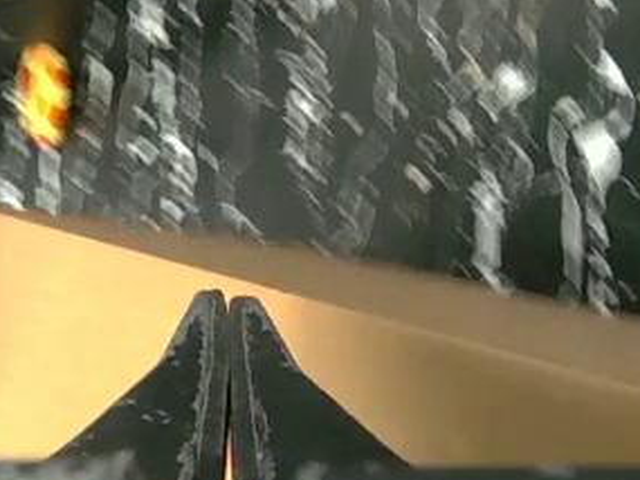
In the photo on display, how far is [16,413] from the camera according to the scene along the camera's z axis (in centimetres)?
21.2

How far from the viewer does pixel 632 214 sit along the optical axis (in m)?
0.320

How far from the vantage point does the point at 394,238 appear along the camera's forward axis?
1.274 ft

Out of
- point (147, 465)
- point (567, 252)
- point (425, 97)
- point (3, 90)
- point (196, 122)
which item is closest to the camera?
point (147, 465)

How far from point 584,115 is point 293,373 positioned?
258 millimetres

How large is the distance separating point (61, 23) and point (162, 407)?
49.7 centimetres

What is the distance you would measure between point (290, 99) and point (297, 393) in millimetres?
356

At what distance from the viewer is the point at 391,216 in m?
0.391

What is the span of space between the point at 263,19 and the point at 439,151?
143 mm

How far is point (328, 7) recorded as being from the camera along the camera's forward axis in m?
0.434

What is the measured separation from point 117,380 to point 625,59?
8.99 inches

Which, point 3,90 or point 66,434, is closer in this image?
point 66,434

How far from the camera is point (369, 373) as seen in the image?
6.16 inches

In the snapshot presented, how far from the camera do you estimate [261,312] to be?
13.3 centimetres

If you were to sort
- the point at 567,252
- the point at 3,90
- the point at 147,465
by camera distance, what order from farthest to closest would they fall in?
the point at 3,90, the point at 567,252, the point at 147,465

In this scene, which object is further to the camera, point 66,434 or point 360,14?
point 360,14

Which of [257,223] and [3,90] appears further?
[3,90]

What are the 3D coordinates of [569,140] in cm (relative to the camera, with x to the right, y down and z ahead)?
(9.3, -3.8, 33.9)

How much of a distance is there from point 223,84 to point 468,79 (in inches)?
6.24

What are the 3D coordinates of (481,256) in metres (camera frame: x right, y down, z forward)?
(0.063, 0.006, 0.359)

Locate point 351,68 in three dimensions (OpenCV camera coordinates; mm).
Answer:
(14, -82, 419)

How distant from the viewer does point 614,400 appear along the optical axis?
0.128m

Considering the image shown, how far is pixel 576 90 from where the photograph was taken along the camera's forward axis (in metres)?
0.341
